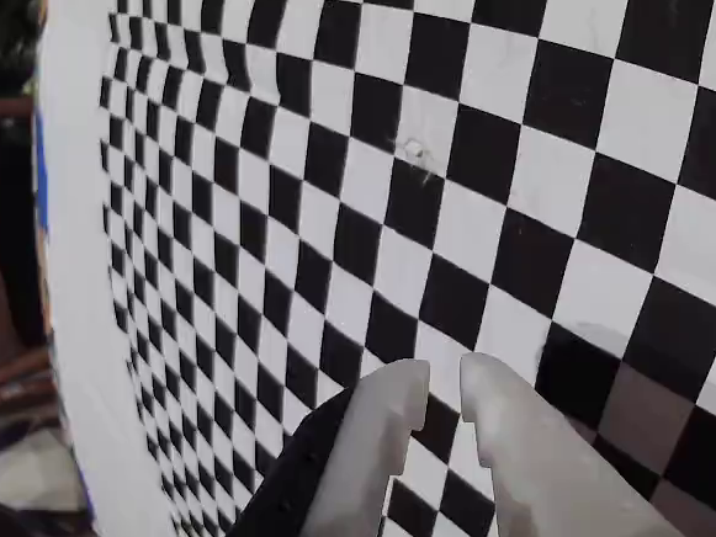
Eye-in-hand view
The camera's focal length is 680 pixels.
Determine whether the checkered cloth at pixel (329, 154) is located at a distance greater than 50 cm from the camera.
No.
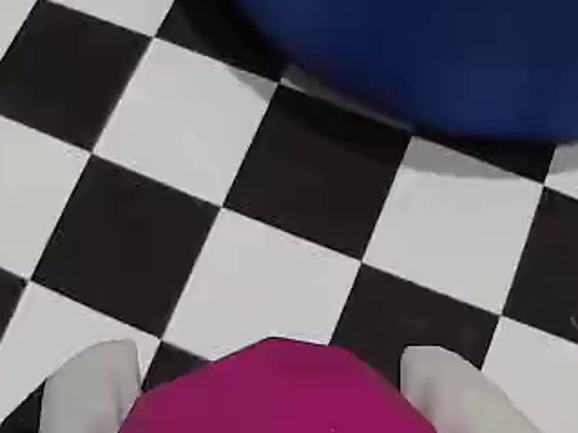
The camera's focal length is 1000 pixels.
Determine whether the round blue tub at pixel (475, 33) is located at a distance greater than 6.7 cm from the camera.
Yes.
